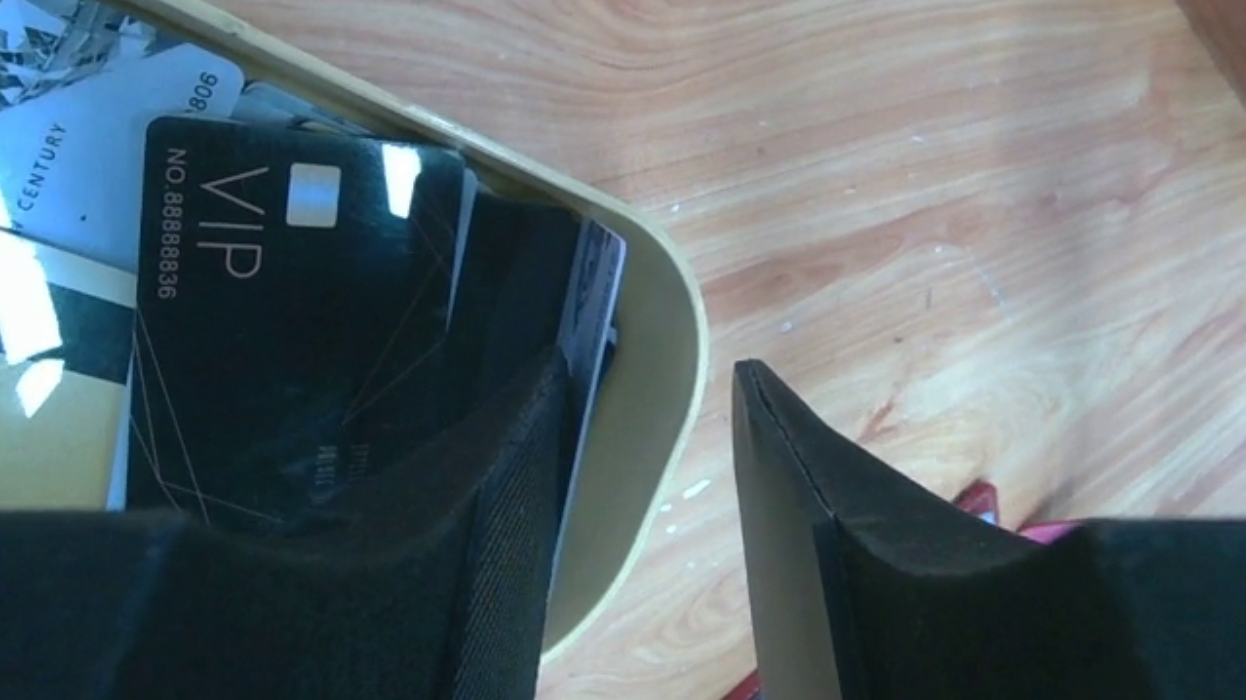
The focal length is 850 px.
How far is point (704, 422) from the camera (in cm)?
24.1
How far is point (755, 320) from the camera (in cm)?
24.4
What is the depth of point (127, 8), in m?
0.13
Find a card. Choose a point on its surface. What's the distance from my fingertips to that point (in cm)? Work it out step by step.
Where the fingertips would meet: at (650, 365), depth ≈ 14.9 cm
Card: at (303, 227), depth ≈ 14.8 cm
Ahead = object depth - fingertip depth = 14.8 - 14.9 = -0.1 cm
Right of the fingertips ≈ -6.1 cm
Down from the fingertips ≈ -2.4 cm
Straight-line distance = sqrt(ahead^2 + right^2 + down^2) = sqrt((-0.1)^2 + (-6.1)^2 + (-2.4)^2) = 6.6 cm
